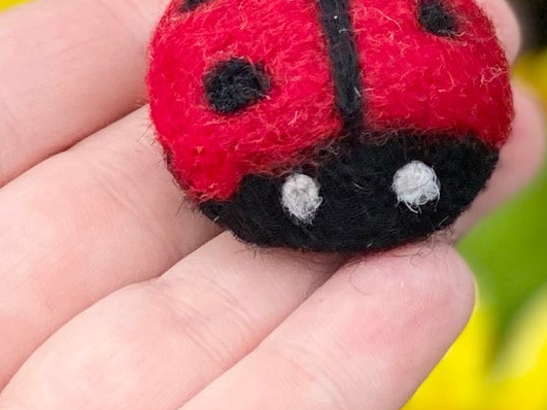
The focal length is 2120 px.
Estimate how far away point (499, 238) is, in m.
0.334
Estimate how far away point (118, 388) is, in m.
0.259
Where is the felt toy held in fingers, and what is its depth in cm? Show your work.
Position in the image: (328, 93)
Edges: (152, 61), (509, 129)
Size in the image = √((509 − 152)² + (129 − 61)²) = 363 px
Real size ≈ 4.2 cm
Depth = focal length × real size / size in the image = 2120 × 4.2 / 363 = 24.5 cm
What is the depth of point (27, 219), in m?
0.274
